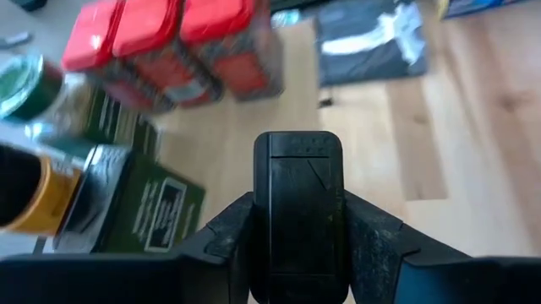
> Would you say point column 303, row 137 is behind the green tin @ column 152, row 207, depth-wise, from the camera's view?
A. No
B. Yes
A
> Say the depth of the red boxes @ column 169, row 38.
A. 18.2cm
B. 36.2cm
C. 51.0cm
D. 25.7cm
A
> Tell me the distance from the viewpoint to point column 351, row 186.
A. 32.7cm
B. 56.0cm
A
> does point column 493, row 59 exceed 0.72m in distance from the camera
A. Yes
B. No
B
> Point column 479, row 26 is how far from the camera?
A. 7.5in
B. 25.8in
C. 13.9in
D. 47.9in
C
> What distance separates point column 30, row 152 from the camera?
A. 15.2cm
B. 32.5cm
A
